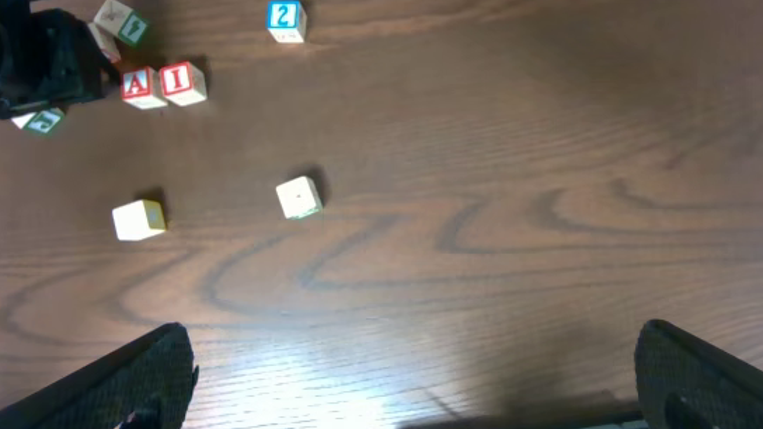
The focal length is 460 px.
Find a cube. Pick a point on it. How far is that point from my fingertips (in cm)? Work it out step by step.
Where the fingertips would meet: at (405, 357), depth ≈ 9.5 cm
Cube: at (288, 18), depth ≈ 43.8 cm
Forward = object depth - fingertip depth = 43.8 - 9.5 = 34.3 cm
Right of the fingertips ≈ -11.4 cm
Down from the fingertips ≈ -20.0 cm
Total distance = √(forward² + right² + down²) = √(34.3² + (-11.4)² + (-20.0)²) = 41.3 cm
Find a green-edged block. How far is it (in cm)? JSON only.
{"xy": [132, 32], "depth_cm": 46.4}
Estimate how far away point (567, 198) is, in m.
0.431
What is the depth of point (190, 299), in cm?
43.9
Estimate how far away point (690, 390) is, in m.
0.074
